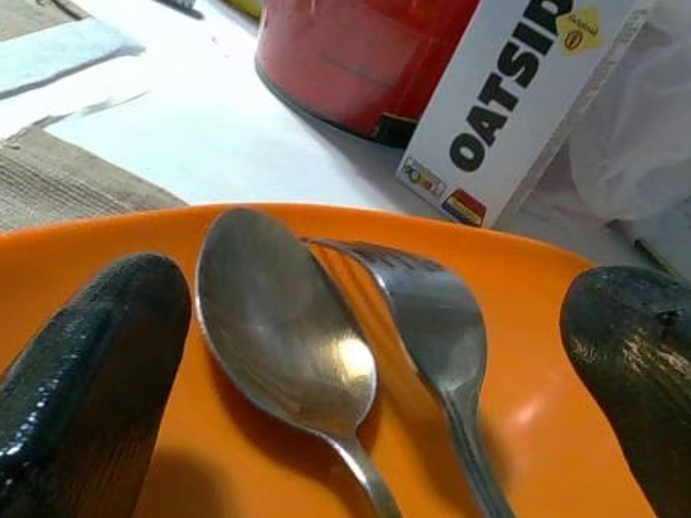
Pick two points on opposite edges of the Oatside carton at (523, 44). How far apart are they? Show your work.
Physical size ≈ 4.7 cm
Edges: (475, 13), (597, 91)
Size in the image = √((597 - 475)² + (91 - 13)²) = 145 px
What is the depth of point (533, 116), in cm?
20.3
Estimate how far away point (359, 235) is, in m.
0.17
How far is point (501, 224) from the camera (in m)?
0.23
